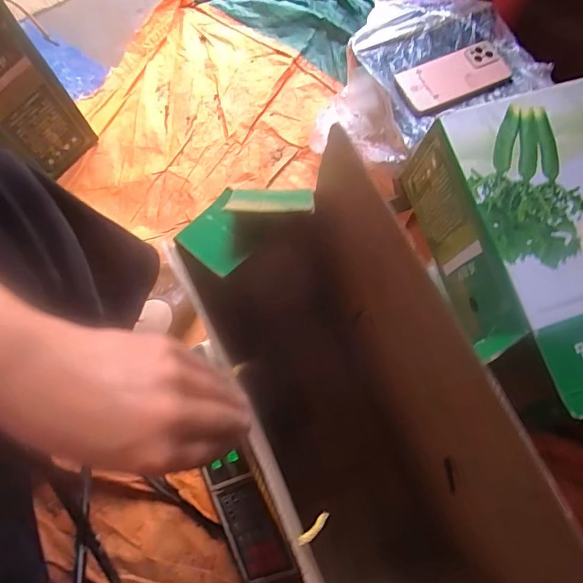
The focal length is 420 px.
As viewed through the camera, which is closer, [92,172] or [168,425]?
[168,425]

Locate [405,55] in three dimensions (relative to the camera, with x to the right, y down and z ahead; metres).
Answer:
(0.174, -0.359, 0.636)

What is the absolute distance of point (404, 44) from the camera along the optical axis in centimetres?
63.5

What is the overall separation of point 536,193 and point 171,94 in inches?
26.42

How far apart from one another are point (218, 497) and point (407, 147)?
55.6 cm

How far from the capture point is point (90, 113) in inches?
30.66

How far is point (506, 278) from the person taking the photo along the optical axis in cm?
44.0

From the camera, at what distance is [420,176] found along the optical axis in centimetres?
55.2

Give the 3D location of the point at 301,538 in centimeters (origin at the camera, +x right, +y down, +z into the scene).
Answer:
(0.7, 17.7, 30.0)

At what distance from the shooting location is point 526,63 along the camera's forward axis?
0.629 meters

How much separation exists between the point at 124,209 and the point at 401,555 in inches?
25.48

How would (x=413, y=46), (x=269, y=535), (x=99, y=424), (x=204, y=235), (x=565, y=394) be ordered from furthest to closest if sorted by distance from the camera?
(x=413, y=46) > (x=269, y=535) > (x=565, y=394) > (x=204, y=235) > (x=99, y=424)

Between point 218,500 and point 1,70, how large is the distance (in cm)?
64.4

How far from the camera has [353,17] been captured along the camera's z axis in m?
0.867

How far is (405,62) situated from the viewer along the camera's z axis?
63.6 cm

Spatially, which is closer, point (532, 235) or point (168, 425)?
point (168, 425)

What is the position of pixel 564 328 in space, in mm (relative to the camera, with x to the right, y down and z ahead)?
(279, 37, 427)

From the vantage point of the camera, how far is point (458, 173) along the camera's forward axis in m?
0.463

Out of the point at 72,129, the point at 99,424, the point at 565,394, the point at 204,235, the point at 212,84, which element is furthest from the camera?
the point at 212,84

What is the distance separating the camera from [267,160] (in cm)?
78.2

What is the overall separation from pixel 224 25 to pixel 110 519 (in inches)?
36.40

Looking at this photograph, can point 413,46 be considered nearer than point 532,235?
No

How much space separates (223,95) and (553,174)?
2.008 feet
